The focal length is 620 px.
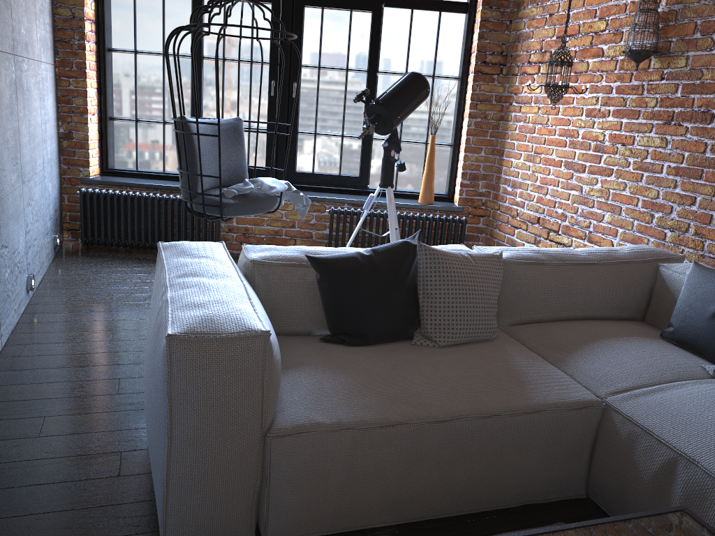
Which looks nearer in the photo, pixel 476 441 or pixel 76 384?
pixel 476 441

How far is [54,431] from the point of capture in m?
2.25

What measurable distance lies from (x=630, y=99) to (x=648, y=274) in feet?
3.80

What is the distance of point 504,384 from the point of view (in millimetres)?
2025

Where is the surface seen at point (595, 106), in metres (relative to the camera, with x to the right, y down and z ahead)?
(1.43, -0.99, 3.72)

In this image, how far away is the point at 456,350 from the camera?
2.23 meters

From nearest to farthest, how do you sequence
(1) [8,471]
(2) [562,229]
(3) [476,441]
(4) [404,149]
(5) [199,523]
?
(5) [199,523] → (3) [476,441] → (1) [8,471] → (2) [562,229] → (4) [404,149]

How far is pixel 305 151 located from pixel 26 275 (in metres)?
39.4

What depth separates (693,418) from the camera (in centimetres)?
186

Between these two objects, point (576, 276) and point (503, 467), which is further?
point (576, 276)

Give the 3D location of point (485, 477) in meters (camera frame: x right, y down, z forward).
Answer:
(0.40, 0.63, 1.91)

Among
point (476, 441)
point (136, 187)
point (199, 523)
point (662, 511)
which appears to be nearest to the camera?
point (662, 511)

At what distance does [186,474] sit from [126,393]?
3.57 feet

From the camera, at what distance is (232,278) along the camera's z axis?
2.05m

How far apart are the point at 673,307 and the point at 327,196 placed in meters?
2.81

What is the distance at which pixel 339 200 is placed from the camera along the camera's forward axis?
4.83 meters

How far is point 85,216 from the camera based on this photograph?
469 centimetres

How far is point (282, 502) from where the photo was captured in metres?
1.71

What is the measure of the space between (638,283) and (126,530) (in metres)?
2.30

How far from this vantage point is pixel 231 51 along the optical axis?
39.8 meters

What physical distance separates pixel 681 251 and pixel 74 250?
13.4ft

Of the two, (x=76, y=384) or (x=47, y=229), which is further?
(x=47, y=229)

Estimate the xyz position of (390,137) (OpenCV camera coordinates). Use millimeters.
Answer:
(213, -868, 3983)
